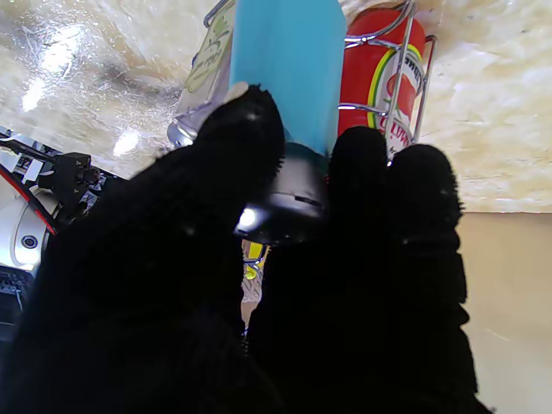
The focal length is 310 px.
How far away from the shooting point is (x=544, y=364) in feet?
1.041

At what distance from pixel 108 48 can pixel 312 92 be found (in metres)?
0.262

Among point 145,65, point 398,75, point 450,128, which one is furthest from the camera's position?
point 145,65

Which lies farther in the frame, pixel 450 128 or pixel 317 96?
pixel 450 128

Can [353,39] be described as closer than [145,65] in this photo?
Yes

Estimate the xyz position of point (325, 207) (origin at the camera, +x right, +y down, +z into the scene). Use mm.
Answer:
(18, 0, 114)

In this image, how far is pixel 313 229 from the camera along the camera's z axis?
0.115 m

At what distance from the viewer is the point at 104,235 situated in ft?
0.210

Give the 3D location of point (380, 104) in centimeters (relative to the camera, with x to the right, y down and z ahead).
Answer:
(5.1, -5.0, 15.5)

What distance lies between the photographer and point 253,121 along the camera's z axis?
0.092 metres

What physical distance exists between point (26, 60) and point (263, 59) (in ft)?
1.282

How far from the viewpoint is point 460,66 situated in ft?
0.658

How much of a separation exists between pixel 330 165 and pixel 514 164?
0.249 metres

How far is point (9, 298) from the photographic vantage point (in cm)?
335.3

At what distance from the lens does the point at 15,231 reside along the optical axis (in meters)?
0.262

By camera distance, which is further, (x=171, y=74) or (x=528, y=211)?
(x=528, y=211)

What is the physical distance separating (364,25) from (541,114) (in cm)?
14.6

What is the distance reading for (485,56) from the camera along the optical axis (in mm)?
188

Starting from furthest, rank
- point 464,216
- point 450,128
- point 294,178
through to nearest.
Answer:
point 464,216, point 450,128, point 294,178

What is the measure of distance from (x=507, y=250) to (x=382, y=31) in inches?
13.51

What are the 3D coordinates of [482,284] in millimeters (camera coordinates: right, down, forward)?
(249, 94, 382)

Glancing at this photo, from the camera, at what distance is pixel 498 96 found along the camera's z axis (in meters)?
0.215

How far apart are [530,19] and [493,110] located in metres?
0.075
